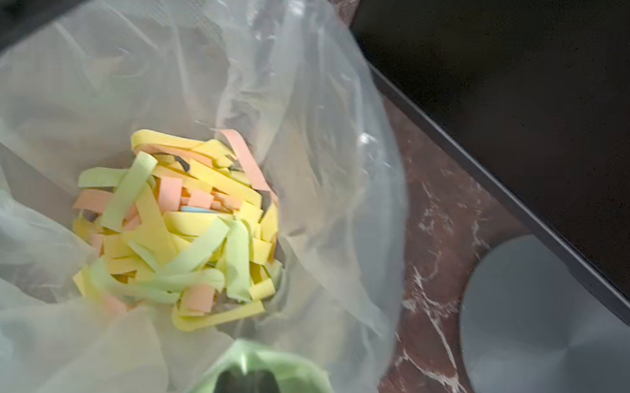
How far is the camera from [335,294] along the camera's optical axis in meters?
0.195

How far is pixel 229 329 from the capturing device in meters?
0.329

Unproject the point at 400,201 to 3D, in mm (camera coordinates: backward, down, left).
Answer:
(-189, 1, -33)

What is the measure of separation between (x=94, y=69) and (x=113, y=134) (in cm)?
8.1

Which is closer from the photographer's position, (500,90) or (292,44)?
(292,44)

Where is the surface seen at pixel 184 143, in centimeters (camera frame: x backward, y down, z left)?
(-37.5, -4.5, 11.8)

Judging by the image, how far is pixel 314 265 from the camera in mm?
229

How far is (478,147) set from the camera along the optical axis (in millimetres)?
293

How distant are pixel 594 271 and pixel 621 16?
170 mm

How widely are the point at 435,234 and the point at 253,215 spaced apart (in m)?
0.201

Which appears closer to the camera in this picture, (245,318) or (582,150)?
(582,150)

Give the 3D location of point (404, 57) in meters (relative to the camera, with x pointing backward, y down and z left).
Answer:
(-0.279, -0.082, -0.054)

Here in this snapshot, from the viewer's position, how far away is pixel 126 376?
22.8 centimetres

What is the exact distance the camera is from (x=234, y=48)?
0.218m

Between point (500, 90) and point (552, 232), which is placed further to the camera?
point (552, 232)

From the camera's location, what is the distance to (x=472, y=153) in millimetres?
301

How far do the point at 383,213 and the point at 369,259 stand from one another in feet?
0.060

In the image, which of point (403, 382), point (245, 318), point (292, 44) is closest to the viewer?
point (292, 44)

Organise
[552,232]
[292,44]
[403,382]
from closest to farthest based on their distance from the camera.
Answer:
[292,44] → [552,232] → [403,382]

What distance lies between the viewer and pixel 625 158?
222 millimetres

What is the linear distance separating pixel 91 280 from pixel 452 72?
0.257 m

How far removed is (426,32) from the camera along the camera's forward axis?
250 mm

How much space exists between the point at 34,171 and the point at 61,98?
58 millimetres
